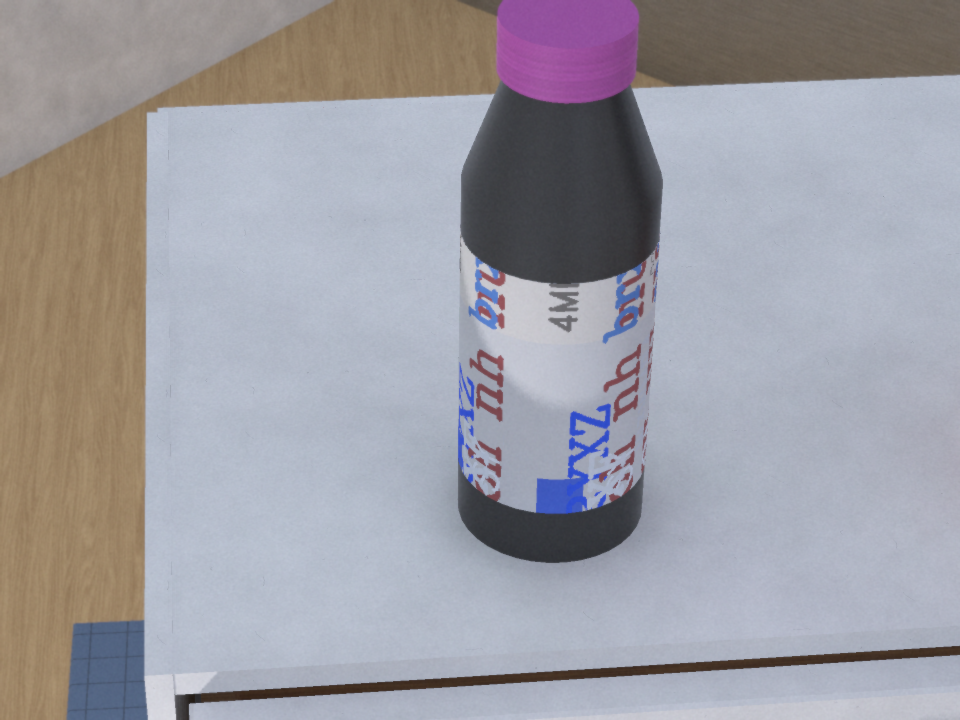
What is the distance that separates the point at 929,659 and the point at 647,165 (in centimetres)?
13.4

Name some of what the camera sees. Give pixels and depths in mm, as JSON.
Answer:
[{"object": "bottle", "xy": [558, 287], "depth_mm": 543}]

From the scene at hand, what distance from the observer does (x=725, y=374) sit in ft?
2.137

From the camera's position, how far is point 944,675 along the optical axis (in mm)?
571

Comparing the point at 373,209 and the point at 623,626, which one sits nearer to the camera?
the point at 623,626

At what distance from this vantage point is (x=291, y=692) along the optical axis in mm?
726

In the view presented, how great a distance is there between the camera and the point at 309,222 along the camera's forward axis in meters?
0.708

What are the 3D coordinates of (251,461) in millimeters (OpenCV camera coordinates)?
(-56, 25, 619)

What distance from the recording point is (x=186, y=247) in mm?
697

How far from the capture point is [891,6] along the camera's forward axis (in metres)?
3.622

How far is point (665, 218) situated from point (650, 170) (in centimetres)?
16.9

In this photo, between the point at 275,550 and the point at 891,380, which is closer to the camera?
the point at 275,550

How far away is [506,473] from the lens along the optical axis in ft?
1.893

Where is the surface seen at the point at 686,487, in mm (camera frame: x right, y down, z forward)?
(51, 31, 613)

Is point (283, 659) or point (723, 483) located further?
point (723, 483)

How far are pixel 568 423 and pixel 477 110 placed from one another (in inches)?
8.53

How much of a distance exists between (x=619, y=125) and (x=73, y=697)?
98.1 centimetres

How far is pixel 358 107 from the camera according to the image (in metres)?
0.761
